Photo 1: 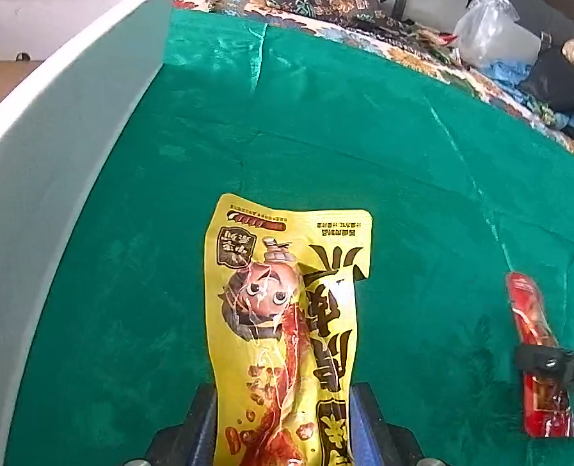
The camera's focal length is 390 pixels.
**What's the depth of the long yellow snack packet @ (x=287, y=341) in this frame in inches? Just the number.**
4.7

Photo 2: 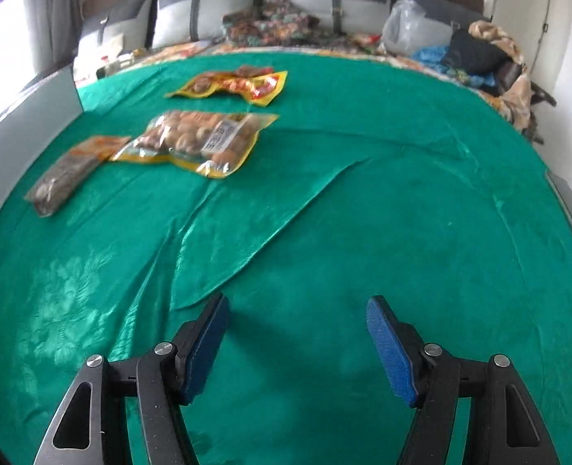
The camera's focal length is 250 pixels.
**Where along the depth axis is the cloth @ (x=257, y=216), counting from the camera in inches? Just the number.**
6.4

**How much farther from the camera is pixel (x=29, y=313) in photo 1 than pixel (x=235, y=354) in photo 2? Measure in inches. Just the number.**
1.6

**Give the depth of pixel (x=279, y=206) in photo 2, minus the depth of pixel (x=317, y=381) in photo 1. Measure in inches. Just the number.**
2.1

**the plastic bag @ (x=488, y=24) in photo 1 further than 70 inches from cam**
No.

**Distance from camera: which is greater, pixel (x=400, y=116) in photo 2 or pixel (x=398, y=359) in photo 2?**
pixel (x=400, y=116) in photo 2

